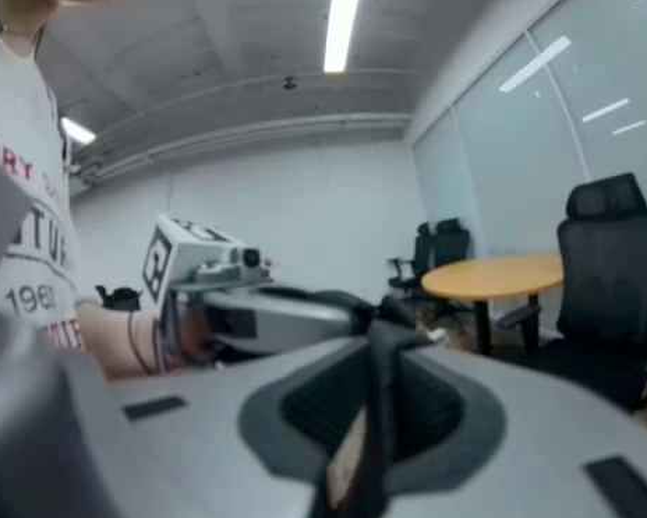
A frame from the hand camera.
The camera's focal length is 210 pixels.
From where this photo was taken, how far away is the surface at (237, 155)?
1. 4.57 m
2. 7.25 m
3. 11.51 m
4. 2.88 m
4
Camera-to-surface at (289, 215) range?
1. 2.89 m
2. 5.06 m
1
the depth at the surface at (248, 66)?
1. 3.95 m
2. 2.20 m
2
Compute the depth of the surface at (335, 46) in camera coordinates.
1. 2.77 m
2. 1.31 m
3. 0.62 m
4. 5.84 m
2
If I drew a straight line from the surface at (308, 152) to the surface at (335, 46), how long would it be?
1. 1.57 m
2. 0.92 m
3. 2.67 m
1
Is the surface at (268, 207) nearer than 5 m to the camera or not?
1. Yes
2. No
1
From the viewpoint of this shot, is the surface at (519, 84) under 0.4 m away?
1. Yes
2. No
2
